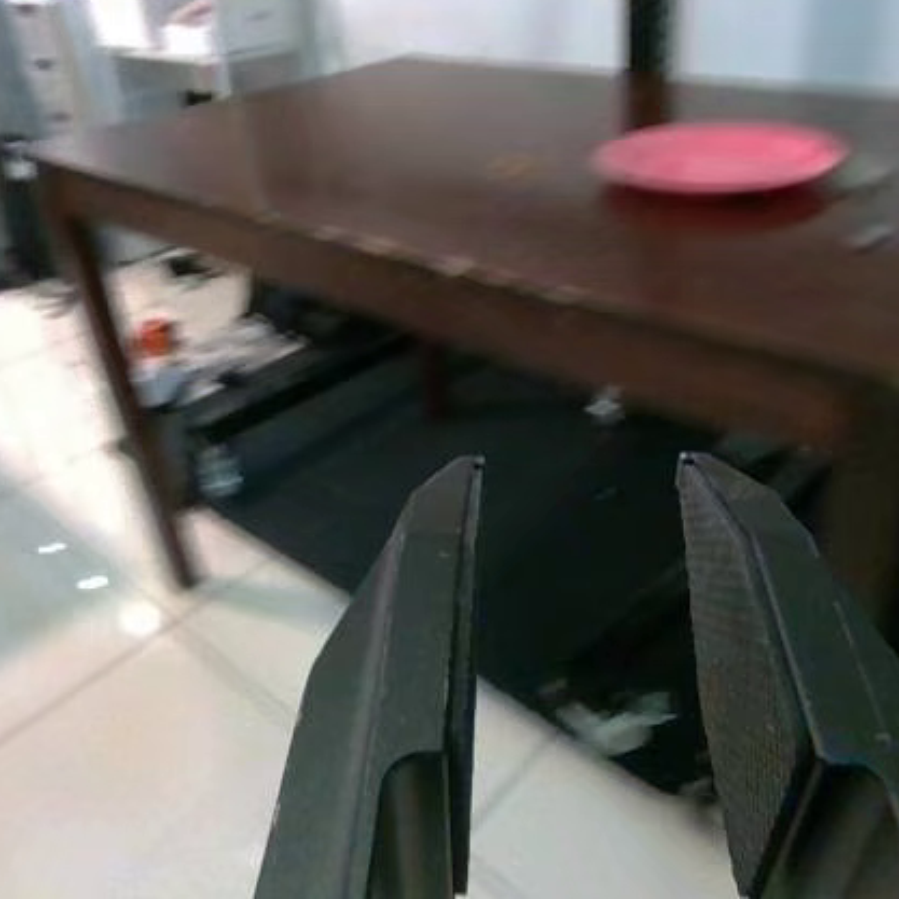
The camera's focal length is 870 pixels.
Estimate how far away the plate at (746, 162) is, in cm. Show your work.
True size ≈ 21.4 cm
Endpoints: (591, 162), (844, 162)
Apparent size = 844 − 591 = 253 px
Depth = focal length × true size / apparent size = 870 × 21.4 / 253 = 73.6 cm
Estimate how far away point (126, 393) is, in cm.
108.1
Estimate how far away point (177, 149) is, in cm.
92.9
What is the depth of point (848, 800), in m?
0.066
